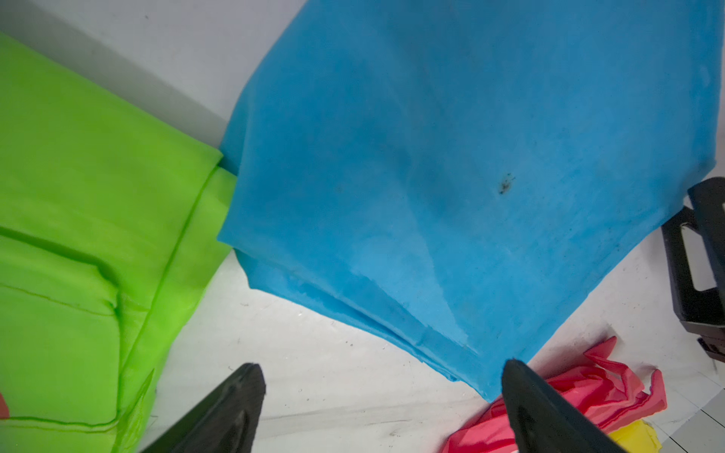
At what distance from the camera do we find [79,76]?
0.075 metres

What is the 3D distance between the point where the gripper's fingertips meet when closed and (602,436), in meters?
0.065

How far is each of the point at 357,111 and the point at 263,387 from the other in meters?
0.108

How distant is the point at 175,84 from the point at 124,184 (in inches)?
1.46

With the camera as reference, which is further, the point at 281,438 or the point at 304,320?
the point at 281,438

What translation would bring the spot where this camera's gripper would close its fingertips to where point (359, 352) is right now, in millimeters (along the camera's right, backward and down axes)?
(-7, -75, 28)

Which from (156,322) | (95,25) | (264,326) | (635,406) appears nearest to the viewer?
(95,25)

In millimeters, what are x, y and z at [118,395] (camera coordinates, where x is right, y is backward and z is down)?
(-111, -111, 69)

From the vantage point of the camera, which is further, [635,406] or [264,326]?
[635,406]

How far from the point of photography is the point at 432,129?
118 millimetres

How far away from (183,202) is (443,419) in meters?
0.267

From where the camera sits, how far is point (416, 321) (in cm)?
16.7

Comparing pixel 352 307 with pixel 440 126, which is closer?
pixel 440 126

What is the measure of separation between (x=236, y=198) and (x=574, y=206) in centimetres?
19.1

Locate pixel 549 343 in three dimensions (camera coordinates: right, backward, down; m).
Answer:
(0.168, -0.238, 0.103)

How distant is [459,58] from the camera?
108 mm

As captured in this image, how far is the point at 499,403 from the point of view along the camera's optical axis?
0.252 m

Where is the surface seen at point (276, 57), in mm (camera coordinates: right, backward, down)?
(-35, -94, -59)

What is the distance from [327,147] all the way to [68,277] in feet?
0.326

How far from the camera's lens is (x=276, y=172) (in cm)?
10.3

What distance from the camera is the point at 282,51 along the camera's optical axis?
0.308 ft

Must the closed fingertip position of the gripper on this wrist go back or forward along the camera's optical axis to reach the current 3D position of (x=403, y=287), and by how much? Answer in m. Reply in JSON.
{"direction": "forward", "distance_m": 0.057}

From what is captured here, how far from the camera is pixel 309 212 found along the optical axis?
113 mm

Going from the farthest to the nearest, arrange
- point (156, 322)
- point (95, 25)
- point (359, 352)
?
point (359, 352) → point (156, 322) → point (95, 25)

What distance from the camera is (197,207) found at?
9.2cm

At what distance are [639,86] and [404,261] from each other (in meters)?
0.159

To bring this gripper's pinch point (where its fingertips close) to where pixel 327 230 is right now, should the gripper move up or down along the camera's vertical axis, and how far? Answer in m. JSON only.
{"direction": "up", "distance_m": 0.049}
